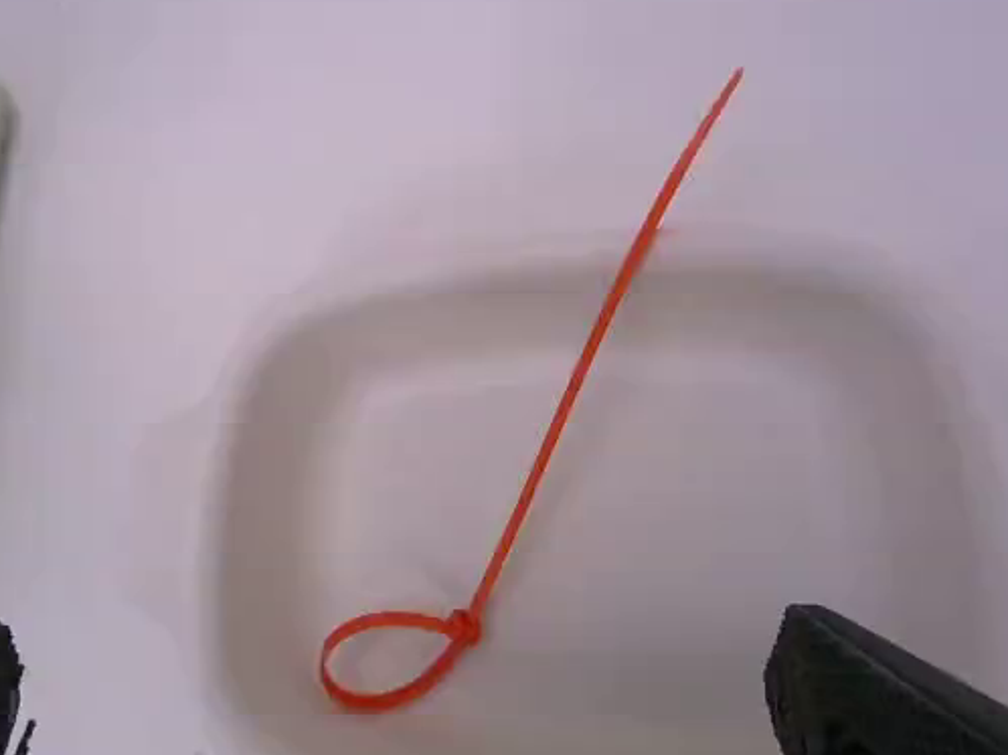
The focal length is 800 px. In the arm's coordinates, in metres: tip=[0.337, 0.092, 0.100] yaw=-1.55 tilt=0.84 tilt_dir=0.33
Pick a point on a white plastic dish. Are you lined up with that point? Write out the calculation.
White plastic dish: at (796, 460)
Going straight down, the gripper lands at: (559, 647)
Gap right in the image ≈ 0.066 m
Gap up in the image ≈ 0.046 m
Image right, in the arm's axes = (cos(yaw), sin(yaw)) = (cos(-1.55), sin(-1.55)) = (0.021, -1.000)
Image up, in the arm's axes = (-sin(yaw), cos(yaw)) = (1.000, 0.021)
Move = gap right × image right + gap up × image up = 0.066 × (0.021, -1.000) + 0.046 × (1.000, 0.021) = (0.047, -0.065) m
New position = tip + move = (0.337, 0.092) + (0.047, -0.065) = (0.384, 0.027) m
Distance to move = √(0.047² + (-0.065)²) = 0.080 m
Lined up (within 0.02 m)? 0.080 ≥ 0.02, so no
